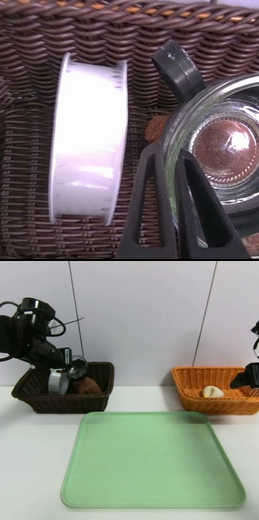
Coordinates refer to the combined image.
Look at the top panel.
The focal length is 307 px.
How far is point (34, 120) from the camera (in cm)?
25.6
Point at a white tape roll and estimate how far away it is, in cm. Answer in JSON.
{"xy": [87, 138], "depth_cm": 16.2}
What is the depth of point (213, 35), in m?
0.192
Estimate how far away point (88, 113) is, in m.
0.161
